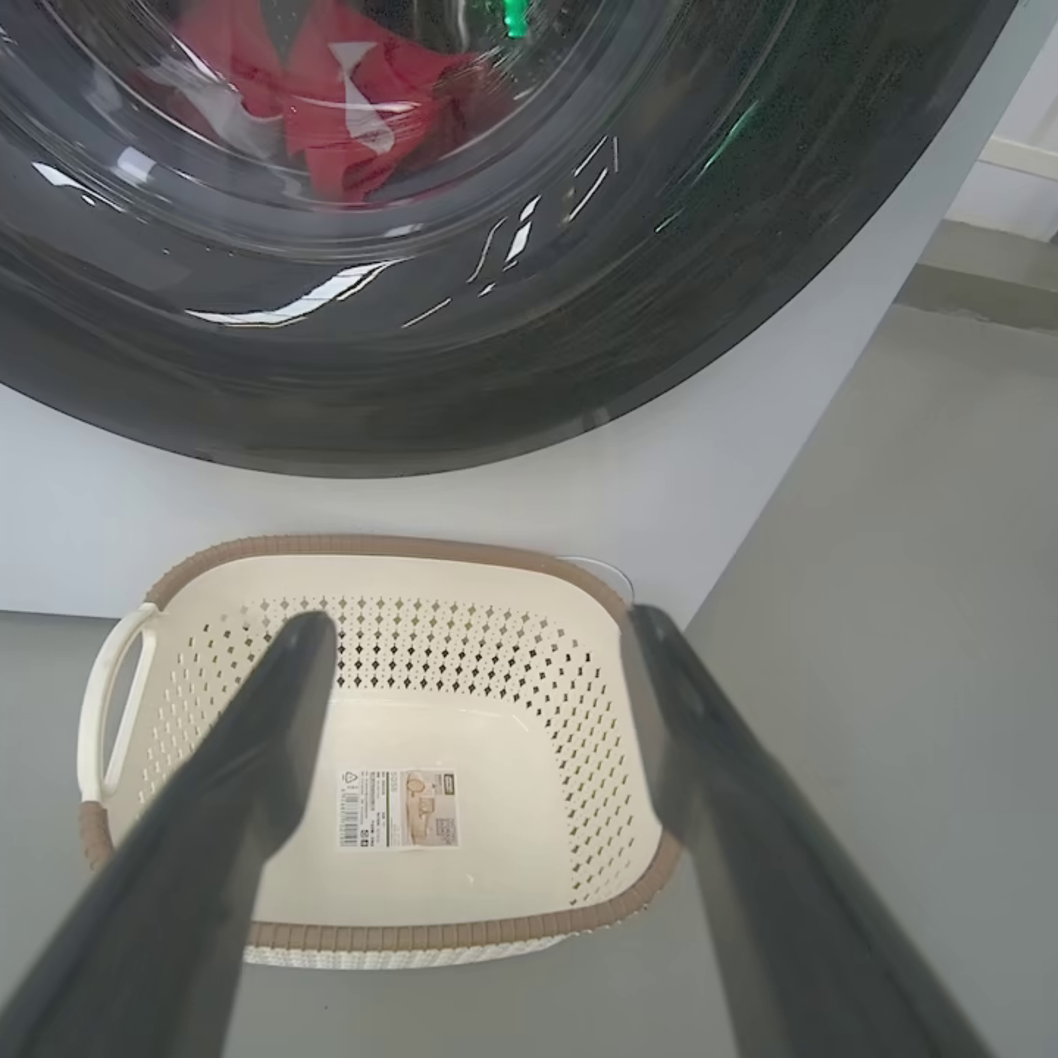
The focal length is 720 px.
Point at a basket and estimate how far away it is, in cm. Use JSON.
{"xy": [481, 847], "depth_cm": 43.6}
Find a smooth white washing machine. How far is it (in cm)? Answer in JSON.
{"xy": [155, 276], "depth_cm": 27.8}
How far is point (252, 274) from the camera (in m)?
0.29
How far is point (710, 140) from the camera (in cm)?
23.9
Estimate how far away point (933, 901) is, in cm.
44.7
